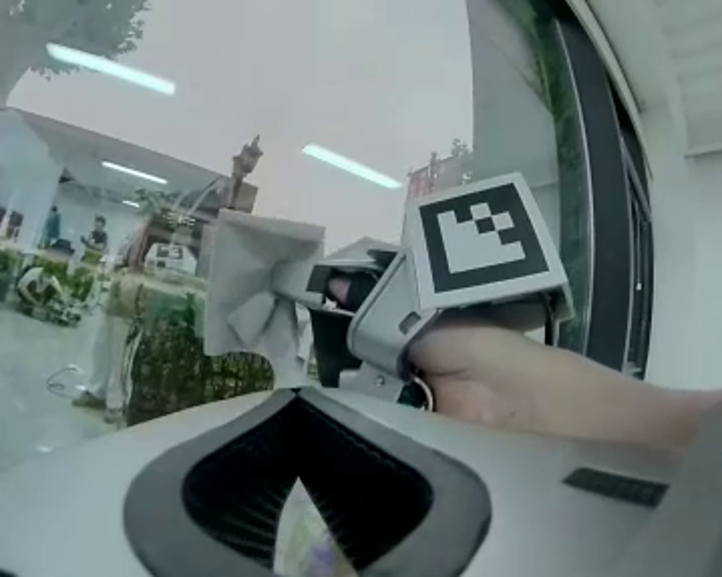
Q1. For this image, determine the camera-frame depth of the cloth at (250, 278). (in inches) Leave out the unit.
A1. 8.4

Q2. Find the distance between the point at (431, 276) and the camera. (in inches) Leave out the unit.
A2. 5.8

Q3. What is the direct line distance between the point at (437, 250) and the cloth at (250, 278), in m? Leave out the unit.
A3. 0.136

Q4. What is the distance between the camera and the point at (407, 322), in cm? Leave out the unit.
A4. 15.3

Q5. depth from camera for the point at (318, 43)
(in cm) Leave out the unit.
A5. 63.5

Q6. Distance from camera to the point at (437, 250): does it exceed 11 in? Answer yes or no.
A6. no

